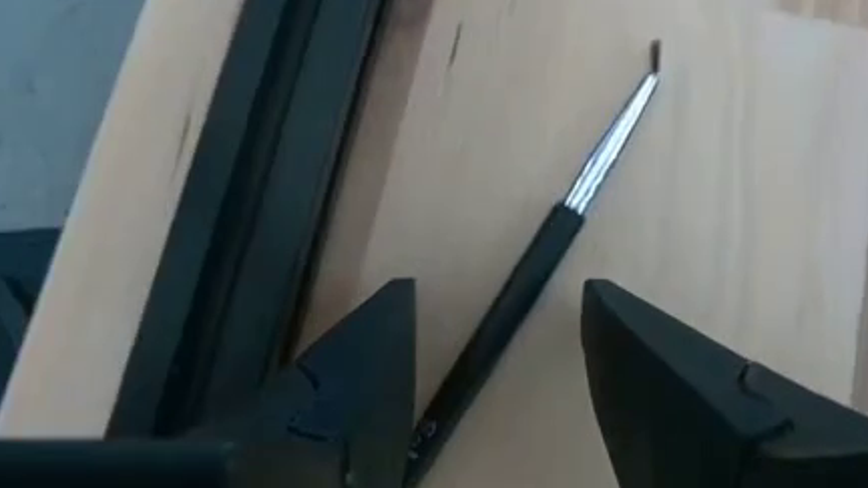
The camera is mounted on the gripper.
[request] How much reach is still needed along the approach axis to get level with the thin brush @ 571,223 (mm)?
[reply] 5
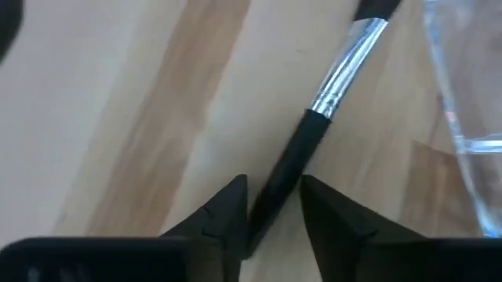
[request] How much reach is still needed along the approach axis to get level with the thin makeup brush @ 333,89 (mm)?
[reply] 16
